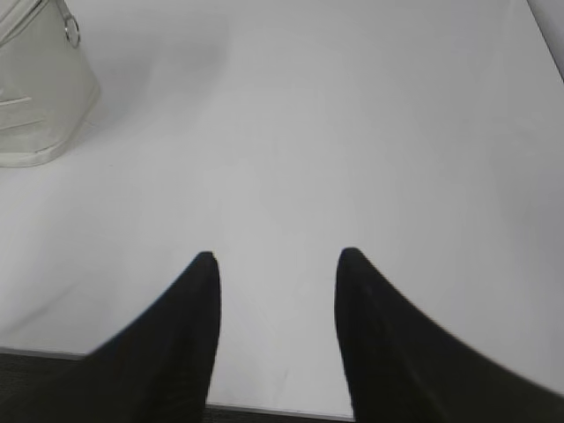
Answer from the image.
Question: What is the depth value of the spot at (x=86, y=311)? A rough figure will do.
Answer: 0.35m

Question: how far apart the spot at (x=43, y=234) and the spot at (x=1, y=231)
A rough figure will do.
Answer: 0.04m

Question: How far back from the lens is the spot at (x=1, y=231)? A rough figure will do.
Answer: 0.40m

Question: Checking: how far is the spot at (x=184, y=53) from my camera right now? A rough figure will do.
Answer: 0.58m

